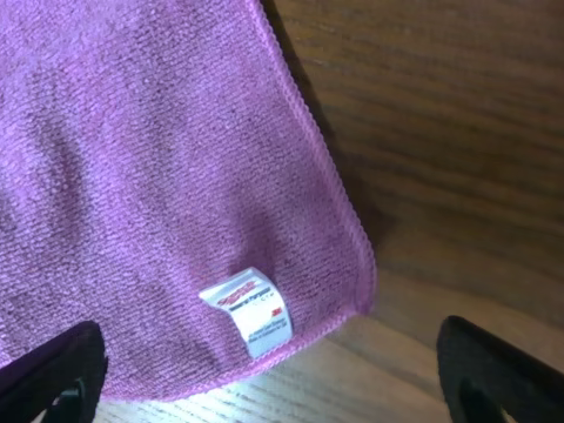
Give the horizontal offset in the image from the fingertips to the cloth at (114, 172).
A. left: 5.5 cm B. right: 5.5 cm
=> A
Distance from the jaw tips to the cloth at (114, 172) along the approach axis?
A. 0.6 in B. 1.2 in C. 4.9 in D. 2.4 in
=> D
